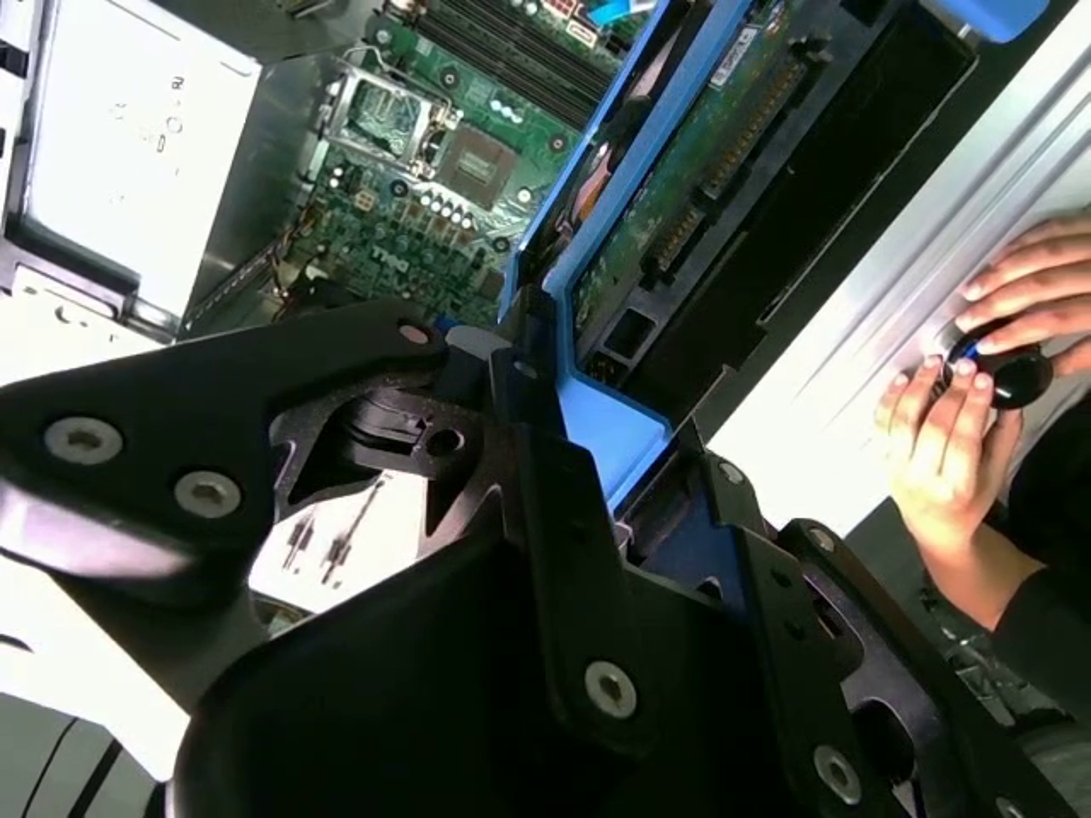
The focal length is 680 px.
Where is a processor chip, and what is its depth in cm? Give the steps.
Location: (479, 162)
Edges: (446, 151), (507, 182)
Apparent size = √((507 − 446)² + (182 − 151)²) = 68 px
Real size ≈ 4.2 cm
Distance = focal length × real size ÷ apparent size = 680 × 4.2 ÷ 68 = 42.0 cm
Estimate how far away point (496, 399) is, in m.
0.109
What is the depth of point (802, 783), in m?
0.068
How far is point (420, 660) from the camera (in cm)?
6.7
